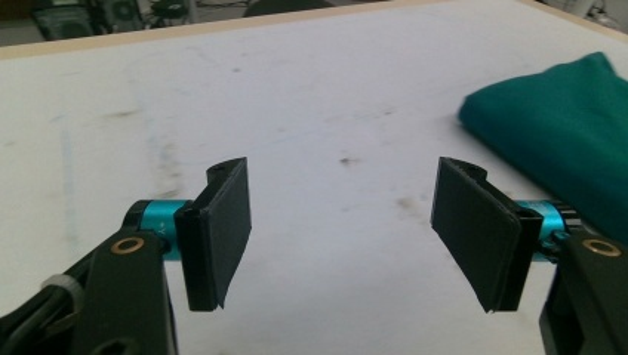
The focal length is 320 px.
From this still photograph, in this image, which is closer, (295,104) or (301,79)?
(295,104)

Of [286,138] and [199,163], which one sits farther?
[286,138]

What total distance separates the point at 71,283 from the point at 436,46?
1.367ft

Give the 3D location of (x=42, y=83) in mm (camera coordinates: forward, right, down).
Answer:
(271, -232, -80)

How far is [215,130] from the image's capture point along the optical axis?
0.244 m

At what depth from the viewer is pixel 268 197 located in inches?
8.00

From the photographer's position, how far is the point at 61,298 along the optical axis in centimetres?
6.3

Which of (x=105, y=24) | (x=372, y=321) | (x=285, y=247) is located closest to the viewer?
(x=372, y=321)

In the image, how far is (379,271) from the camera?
0.174 metres

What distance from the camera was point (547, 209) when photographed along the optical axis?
0.081 metres

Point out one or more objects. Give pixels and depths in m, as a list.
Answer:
- cloth (563, 126): 0.228 m

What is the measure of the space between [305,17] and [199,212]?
1.399 feet

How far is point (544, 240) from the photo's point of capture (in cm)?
7.8

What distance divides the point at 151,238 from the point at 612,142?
28.9cm

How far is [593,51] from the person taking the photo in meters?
0.415

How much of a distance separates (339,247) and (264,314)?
5.4cm

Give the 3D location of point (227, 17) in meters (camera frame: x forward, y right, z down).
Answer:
(1.965, -0.533, -0.988)

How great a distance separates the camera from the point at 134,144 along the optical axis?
22.7 cm
